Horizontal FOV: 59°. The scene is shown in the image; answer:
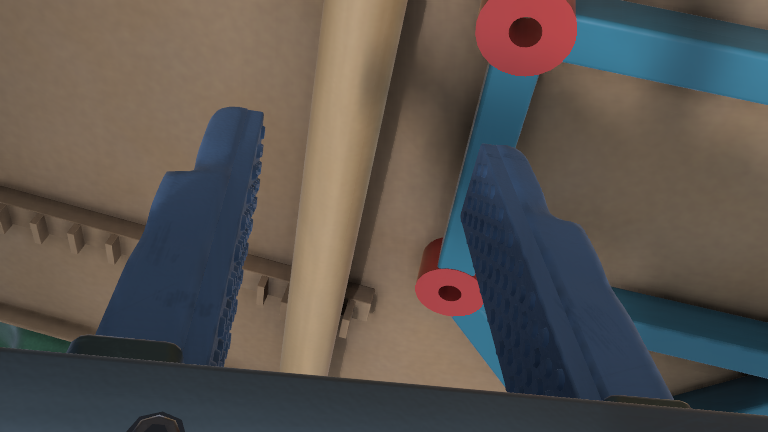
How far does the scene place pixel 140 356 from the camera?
7.6cm

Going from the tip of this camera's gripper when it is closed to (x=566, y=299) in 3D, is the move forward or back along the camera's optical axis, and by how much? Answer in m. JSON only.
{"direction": "back", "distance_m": 0.047}

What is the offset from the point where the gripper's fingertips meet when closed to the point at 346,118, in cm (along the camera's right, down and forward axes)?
(-1.0, -2.5, 9.7)

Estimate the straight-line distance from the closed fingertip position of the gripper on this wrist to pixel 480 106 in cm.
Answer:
11.6

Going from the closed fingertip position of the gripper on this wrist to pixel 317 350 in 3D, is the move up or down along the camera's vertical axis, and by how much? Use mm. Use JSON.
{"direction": "down", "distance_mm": 81}

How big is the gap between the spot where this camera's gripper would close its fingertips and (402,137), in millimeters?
150

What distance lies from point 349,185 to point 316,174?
0.014 meters

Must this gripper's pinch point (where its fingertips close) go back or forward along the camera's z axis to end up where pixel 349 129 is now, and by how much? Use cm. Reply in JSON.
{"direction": "forward", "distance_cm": 10.1}

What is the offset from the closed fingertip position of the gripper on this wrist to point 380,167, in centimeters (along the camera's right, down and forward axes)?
(0.2, -1.1, 16.2)

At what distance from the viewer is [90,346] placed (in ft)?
0.250

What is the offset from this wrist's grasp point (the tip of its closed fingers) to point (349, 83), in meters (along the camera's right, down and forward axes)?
(-0.008, -0.035, 0.087)

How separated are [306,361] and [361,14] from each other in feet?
0.666

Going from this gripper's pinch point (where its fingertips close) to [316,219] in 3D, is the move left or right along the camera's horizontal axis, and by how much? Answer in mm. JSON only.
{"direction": "left", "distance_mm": 25}

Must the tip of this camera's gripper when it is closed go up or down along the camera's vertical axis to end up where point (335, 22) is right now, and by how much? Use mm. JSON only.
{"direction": "up", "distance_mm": 53}

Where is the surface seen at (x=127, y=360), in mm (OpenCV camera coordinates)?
(-24, 13, 64)

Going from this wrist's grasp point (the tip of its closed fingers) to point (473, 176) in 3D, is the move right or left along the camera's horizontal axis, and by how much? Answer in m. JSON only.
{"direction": "right", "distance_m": 0.024}

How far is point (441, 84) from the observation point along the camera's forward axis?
0.278m

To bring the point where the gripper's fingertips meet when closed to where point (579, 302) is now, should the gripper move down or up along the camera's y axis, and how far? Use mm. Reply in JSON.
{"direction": "down", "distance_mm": 24}

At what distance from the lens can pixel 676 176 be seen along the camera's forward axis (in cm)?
28.5
